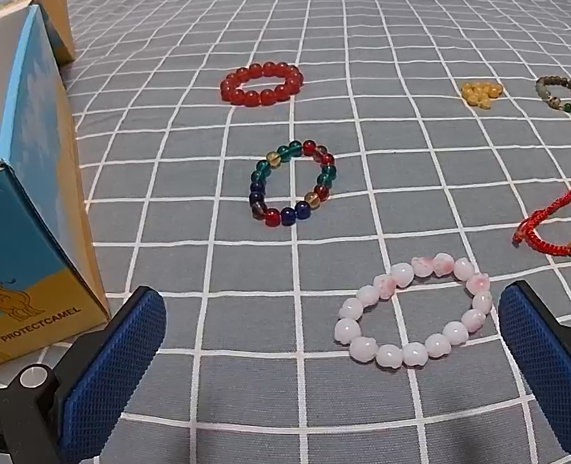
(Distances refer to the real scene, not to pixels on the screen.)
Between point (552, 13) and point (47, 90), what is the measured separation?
0.705 m

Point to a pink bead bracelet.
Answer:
(412, 311)

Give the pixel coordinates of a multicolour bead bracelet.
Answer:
[293,183]

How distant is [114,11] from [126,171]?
477 mm

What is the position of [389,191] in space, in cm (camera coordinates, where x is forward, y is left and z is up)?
(25.8, -6.7, 2.5)

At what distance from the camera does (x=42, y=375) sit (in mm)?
73

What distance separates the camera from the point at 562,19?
0.481 m

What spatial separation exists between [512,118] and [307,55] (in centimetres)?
21.5

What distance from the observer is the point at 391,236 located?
23.5cm

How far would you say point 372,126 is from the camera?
0.984ft

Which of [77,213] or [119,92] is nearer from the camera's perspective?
[77,213]

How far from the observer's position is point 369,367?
180 mm

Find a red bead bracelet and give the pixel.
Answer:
(262, 83)

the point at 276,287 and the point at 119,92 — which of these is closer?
the point at 276,287

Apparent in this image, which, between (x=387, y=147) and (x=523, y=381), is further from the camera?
(x=387, y=147)

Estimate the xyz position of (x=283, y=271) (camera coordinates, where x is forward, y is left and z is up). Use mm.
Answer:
(226, 1, -22)

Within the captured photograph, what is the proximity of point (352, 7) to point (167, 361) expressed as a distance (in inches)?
20.16

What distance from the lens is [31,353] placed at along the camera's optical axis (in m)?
0.201

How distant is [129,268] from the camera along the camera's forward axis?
239mm

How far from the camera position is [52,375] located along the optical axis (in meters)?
0.073
